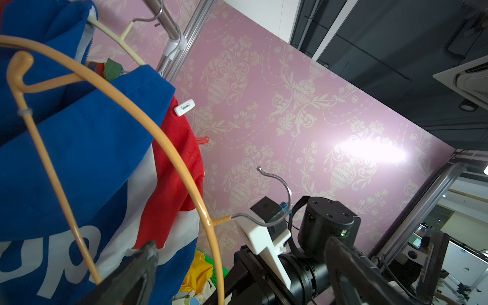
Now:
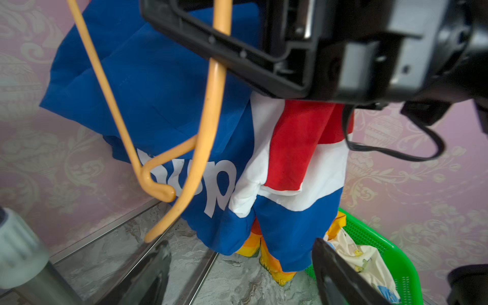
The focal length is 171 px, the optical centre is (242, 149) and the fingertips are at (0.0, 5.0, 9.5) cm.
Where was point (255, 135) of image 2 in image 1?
[127, 206]
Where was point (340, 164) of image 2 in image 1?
[194, 221]
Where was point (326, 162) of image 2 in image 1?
[183, 223]
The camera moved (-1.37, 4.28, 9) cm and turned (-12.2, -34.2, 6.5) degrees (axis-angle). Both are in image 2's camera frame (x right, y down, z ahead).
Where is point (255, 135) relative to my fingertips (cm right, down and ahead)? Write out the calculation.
Match in image 1: (127, 206)
Lens distortion: small, but non-square pixels can throw off triangulation
Depth by eye ≈ 22.1 cm
Right of the camera = (x − centre x) × depth ÷ focal length = (255 − 242) × 22.1 ÷ 171 = 1.7 cm
Down from the camera = (y − centre y) × depth ÷ focal length = (135 − 149) × 22.1 ÷ 171 = -1.8 cm
Offset = (right, down, depth) − fingertips = (1.7, -1.8, 22.1) − (0.0, 5.0, 9.5) = (1.7, -6.8, 12.6) cm
Between the fingers? no
